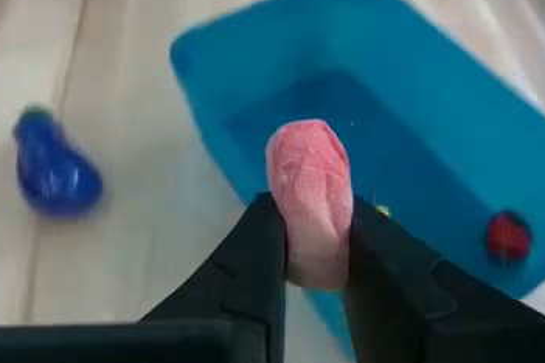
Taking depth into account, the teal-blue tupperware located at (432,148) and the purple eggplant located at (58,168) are 202 mm apart.
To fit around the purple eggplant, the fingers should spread 32 mm.
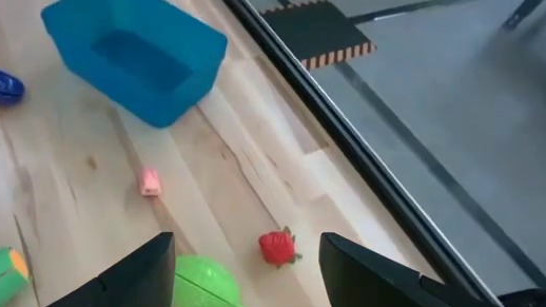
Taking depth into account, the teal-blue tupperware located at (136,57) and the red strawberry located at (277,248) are 314 mm apart.
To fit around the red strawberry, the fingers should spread 33 mm.
